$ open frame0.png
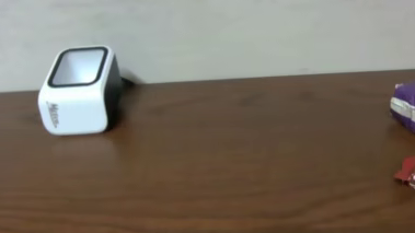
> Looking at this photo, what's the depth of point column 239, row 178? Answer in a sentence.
The z-distance from the camera to point column 239, row 178 is 38.1 cm.
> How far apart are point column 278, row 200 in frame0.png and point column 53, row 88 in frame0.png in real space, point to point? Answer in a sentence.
The real-world distance between point column 278, row 200 in frame0.png and point column 53, row 88 in frame0.png is approximately 32.9 cm.
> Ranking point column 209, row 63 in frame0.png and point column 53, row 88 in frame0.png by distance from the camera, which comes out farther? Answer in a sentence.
Comparing point column 209, row 63 in frame0.png with point column 53, row 88 in frame0.png, the object at greater depth is point column 209, row 63 in frame0.png.
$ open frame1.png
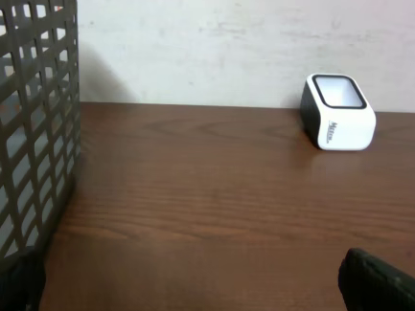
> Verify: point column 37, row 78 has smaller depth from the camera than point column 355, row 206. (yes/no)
Yes.
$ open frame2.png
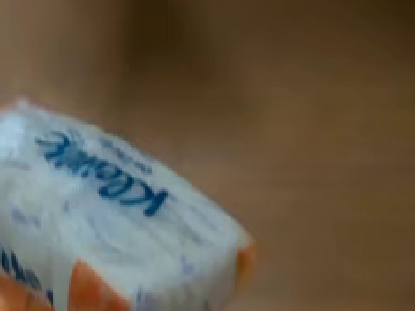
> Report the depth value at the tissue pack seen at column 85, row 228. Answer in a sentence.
The range from the camera to the tissue pack seen at column 85, row 228 is 7.5 cm.
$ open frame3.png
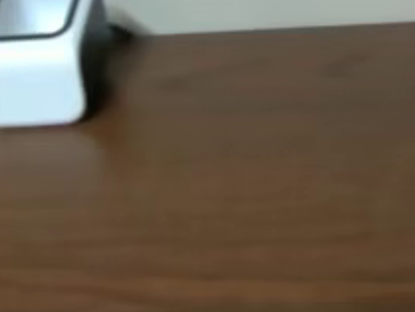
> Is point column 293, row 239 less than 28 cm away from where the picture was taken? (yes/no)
No.
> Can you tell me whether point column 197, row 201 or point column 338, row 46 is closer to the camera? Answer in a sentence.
Of point column 197, row 201 and point column 338, row 46, nearest the camera position is point column 197, row 201.
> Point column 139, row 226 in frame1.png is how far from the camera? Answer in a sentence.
From the look of it, point column 139, row 226 in frame1.png is 33.5 cm from the camera.
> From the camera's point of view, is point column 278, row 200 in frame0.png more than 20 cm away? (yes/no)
Yes.
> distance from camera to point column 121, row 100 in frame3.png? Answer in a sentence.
The depth of point column 121, row 100 in frame3.png is 53.3 cm.
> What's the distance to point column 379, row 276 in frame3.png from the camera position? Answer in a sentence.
The range from the camera to point column 379, row 276 in frame3.png is 32.7 cm.
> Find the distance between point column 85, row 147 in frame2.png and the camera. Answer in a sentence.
The camera is separated from point column 85, row 147 in frame2.png by 8.9 cm.
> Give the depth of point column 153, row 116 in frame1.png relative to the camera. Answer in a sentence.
Point column 153, row 116 in frame1.png is at a depth of 56.0 cm.
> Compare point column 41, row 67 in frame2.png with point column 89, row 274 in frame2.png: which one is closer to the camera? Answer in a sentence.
Of point column 41, row 67 in frame2.png and point column 89, row 274 in frame2.png, the one in front from the camera's view is point column 89, row 274 in frame2.png.
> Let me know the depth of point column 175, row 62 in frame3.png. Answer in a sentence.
Point column 175, row 62 in frame3.png is at a depth of 57.6 cm.
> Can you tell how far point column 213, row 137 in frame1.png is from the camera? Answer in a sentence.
The camera's distance to point column 213, row 137 in frame1.png comes out to 51.5 cm.
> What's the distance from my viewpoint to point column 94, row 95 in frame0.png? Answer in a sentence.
Point column 94, row 95 in frame0.png sits 47.8 cm from the camera.
